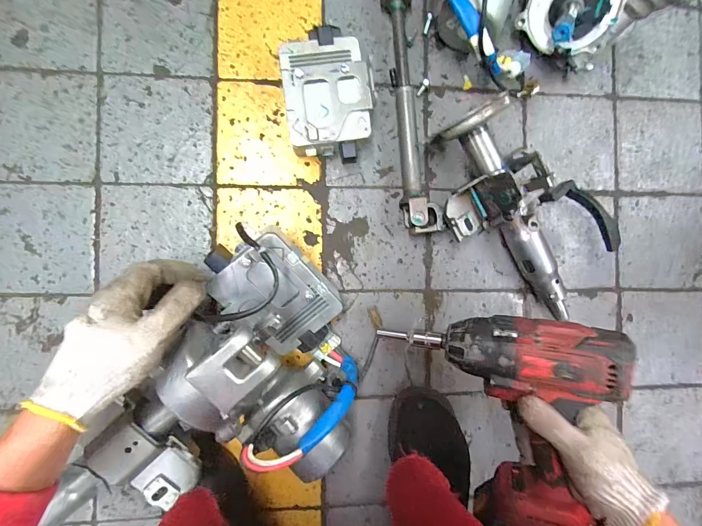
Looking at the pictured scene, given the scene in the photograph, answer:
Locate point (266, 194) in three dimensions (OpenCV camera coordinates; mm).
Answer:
(-120, -97, 496)

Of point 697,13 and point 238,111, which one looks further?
point 697,13

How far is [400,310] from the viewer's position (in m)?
0.504

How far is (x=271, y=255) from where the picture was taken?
0.398m

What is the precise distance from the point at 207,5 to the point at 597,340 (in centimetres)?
65.3

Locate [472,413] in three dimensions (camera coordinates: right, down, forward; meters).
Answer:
(0.179, 0.221, 0.513)

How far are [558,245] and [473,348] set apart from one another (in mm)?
283

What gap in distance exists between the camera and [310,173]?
0.500 m

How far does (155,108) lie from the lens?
0.488 meters

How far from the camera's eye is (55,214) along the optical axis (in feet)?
1.549

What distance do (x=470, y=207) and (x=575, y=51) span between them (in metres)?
0.278

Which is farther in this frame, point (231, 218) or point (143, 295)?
point (231, 218)

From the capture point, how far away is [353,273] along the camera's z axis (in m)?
0.501

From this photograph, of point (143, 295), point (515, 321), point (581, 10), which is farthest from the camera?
point (581, 10)

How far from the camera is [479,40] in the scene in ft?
1.446

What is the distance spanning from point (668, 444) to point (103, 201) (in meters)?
0.922

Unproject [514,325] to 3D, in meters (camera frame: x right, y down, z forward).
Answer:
(0.170, 0.065, 0.361)

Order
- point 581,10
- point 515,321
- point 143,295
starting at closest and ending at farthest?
1. point 143,295
2. point 515,321
3. point 581,10

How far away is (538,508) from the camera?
1.214 ft

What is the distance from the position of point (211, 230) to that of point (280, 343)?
0.188 m

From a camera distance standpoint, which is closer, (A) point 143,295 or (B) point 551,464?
(A) point 143,295

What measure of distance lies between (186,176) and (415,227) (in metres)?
0.328

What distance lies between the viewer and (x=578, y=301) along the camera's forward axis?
539 millimetres
